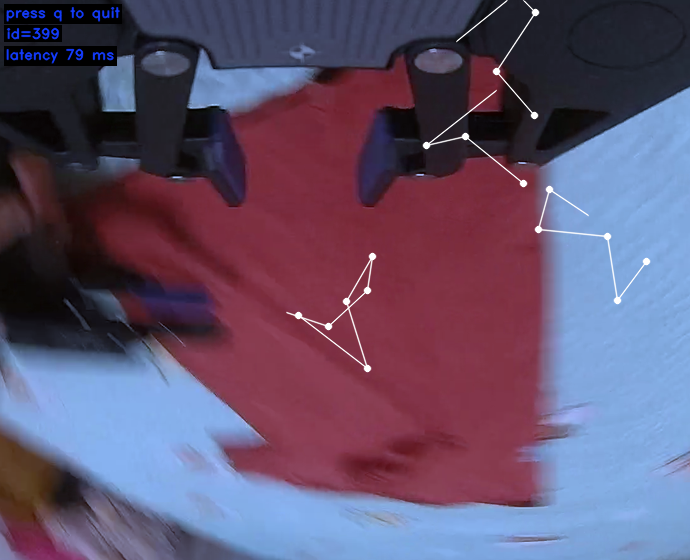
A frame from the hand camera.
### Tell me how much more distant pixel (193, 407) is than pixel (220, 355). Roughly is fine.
approx. 13 centimetres

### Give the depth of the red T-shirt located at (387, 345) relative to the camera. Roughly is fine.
approx. 36 centimetres

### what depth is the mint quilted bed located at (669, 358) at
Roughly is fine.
approx. 32 centimetres

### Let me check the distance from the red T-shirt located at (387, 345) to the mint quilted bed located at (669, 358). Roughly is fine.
approx. 24 centimetres

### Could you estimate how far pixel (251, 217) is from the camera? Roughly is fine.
approx. 28 centimetres

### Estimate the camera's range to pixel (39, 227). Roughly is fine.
approx. 24 centimetres

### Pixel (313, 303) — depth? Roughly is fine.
approx. 33 centimetres

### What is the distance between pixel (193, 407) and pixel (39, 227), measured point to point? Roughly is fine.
approx. 35 centimetres

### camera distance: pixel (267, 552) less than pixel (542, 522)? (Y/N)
N

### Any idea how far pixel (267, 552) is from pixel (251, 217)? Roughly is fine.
approx. 151 centimetres

